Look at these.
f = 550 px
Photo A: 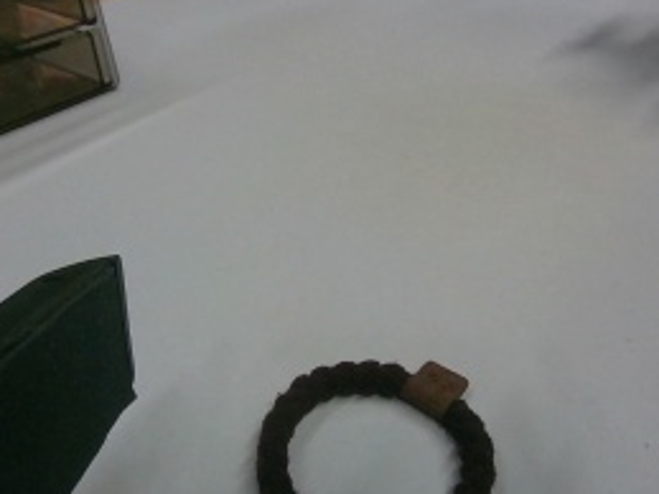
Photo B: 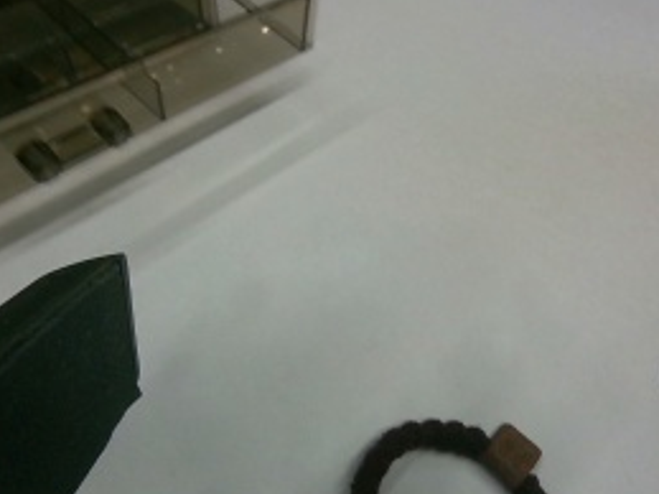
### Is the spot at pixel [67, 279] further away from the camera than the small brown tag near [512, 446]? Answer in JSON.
{"answer": false}

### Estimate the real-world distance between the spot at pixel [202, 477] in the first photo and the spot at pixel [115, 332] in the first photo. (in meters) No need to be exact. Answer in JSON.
{"answer_m": 0.07}

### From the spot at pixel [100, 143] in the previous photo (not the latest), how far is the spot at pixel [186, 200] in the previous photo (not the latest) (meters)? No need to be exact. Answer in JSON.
{"answer_m": 0.07}

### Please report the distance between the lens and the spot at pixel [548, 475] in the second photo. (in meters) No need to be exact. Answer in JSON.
{"answer_m": 0.17}

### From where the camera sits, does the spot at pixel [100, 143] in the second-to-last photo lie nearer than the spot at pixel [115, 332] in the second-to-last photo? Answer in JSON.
{"answer": false}

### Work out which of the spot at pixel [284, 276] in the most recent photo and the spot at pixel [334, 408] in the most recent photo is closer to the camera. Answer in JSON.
{"answer": "spot at pixel [334, 408] in the most recent photo"}

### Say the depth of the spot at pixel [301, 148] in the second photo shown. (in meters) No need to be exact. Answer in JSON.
{"answer_m": 0.25}

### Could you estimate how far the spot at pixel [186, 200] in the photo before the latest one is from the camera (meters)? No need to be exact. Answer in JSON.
{"answer_m": 0.23}

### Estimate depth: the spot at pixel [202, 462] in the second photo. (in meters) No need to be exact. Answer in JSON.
{"answer_m": 0.17}

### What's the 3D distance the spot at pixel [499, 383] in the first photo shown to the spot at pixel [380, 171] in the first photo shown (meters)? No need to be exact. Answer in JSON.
{"answer_m": 0.12}

